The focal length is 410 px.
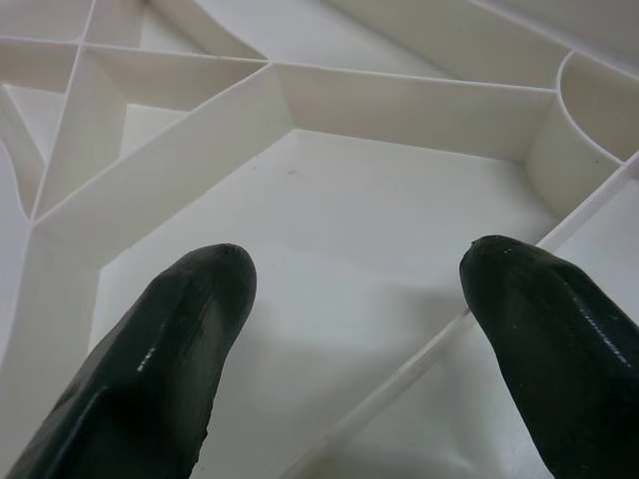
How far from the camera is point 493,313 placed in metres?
0.09

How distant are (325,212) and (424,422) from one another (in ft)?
0.26

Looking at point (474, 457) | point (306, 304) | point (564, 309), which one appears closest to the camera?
point (564, 309)

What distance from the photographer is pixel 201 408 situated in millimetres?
71

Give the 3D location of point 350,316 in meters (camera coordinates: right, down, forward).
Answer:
(0.009, 0.024, 0.126)

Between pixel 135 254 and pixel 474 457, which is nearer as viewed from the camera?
pixel 474 457

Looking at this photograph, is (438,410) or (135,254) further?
(135,254)

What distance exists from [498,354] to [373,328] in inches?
1.67

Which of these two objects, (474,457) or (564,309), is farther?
(474,457)

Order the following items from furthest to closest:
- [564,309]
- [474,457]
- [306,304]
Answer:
1. [306,304]
2. [474,457]
3. [564,309]

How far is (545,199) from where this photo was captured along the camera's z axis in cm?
13.5

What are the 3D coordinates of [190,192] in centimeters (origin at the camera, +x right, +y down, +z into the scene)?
(-5.3, -2.0, 16.3)

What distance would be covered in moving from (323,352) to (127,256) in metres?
0.09

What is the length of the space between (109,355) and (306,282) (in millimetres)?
82

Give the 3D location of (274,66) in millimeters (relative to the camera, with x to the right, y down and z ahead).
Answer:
(-18, -65, 150)

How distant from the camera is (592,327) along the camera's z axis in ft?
0.20

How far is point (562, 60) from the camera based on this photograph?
130mm

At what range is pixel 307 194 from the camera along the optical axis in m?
0.16

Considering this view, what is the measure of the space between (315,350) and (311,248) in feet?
0.12

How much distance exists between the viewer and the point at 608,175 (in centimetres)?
11.2

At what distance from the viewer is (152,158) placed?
14.9 centimetres

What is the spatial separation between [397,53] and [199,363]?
0.551 ft

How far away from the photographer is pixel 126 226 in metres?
0.15
